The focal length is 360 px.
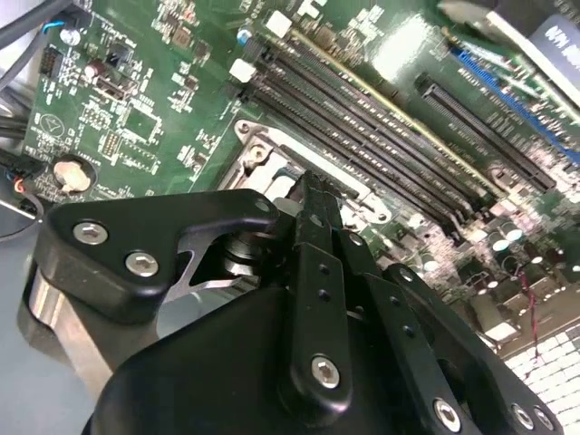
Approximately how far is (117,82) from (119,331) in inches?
5.42

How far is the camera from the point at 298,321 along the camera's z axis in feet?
0.233

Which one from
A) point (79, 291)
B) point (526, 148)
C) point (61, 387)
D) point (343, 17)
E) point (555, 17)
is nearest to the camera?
point (79, 291)

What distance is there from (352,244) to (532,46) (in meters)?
0.074

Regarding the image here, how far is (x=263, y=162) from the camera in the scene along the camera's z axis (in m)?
0.188

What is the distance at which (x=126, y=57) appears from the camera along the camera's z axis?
16.6 cm

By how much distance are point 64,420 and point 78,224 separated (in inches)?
11.38

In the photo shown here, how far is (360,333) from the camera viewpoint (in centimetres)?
8.6

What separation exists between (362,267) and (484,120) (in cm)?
11.6

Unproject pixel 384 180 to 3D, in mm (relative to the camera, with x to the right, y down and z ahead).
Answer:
(52, -19, 193)

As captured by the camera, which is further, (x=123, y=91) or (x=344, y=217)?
(x=344, y=217)

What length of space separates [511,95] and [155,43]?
0.156 m

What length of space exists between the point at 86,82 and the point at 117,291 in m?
0.152

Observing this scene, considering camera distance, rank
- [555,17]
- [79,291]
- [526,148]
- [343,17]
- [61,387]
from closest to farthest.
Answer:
[79,291], [555,17], [343,17], [526,148], [61,387]

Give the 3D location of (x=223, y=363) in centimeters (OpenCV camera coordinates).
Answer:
(-1.1, 2.6, 6.3)

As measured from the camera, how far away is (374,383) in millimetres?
73

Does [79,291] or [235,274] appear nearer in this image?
[79,291]

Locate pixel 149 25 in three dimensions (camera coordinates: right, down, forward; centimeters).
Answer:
(-6.1, -8.5, 15.8)

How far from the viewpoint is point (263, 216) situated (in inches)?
4.18

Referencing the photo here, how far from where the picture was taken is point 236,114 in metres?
0.180

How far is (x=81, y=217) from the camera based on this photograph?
0.072m

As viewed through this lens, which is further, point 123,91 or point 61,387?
point 61,387

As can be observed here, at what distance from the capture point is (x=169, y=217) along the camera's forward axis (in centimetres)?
8.5
